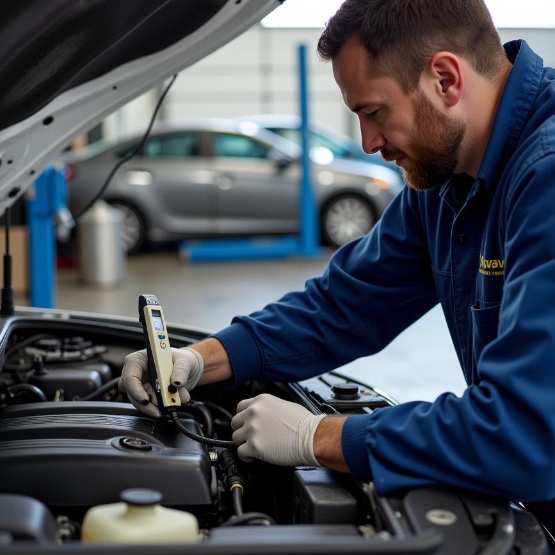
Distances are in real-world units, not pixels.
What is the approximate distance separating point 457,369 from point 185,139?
4.13 m

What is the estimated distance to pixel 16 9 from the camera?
1.07 m

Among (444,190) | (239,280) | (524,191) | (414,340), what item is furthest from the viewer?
(239,280)

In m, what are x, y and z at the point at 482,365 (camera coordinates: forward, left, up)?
(1.06, -0.27, -0.11)

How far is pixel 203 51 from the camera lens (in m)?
1.67

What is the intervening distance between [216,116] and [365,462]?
12811 mm

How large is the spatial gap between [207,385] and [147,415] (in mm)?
298

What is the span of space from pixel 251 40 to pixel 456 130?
1281 cm

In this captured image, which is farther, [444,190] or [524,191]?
[444,190]

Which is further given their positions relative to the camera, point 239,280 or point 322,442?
point 239,280

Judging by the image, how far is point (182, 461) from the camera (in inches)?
47.1

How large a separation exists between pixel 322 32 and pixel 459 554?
92 centimetres

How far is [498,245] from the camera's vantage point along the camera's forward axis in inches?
50.8

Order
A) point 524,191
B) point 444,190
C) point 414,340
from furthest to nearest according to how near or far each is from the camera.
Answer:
point 414,340, point 444,190, point 524,191

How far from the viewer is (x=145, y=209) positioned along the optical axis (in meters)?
7.56

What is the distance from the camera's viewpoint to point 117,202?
749 centimetres

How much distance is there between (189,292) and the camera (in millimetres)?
6106

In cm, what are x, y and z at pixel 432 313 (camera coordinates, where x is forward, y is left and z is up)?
(584, -112, -26)

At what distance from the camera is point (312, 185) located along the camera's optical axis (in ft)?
25.0

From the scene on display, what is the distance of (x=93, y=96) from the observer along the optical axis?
5.44 feet

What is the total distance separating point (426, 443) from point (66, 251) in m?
6.89

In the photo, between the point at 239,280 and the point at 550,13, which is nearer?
the point at 239,280

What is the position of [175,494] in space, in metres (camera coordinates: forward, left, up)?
(1.18, 0.15, -0.31)
